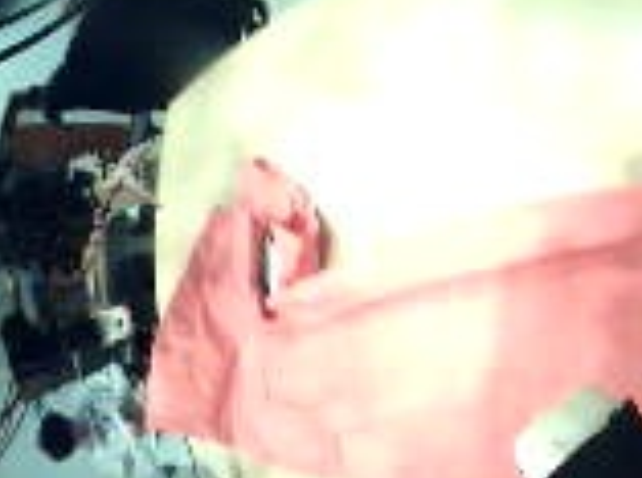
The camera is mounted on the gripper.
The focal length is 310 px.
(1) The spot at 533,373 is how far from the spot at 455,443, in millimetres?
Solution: 80 mm
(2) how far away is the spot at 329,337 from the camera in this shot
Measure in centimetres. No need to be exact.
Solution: 24 cm
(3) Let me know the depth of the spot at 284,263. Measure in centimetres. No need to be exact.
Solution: 27 cm
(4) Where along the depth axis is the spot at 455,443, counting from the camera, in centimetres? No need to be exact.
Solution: 16 cm
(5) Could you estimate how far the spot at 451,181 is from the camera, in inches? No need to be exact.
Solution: 8 in
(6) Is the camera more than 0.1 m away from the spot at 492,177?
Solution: Yes
